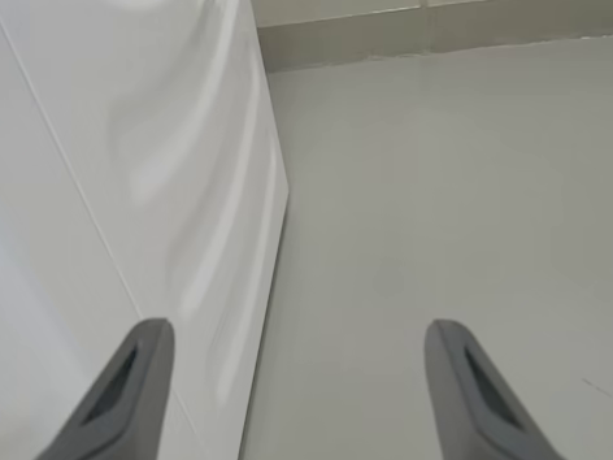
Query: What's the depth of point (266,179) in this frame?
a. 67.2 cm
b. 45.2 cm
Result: a
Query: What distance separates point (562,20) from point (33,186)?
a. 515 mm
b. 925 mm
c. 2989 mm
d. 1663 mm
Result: b
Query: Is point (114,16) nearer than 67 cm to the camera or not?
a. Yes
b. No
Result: a
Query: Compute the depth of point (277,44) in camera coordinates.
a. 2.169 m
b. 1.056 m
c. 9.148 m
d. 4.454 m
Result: b
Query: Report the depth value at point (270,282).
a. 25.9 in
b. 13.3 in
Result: a
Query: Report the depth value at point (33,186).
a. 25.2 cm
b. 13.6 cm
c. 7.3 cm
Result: a
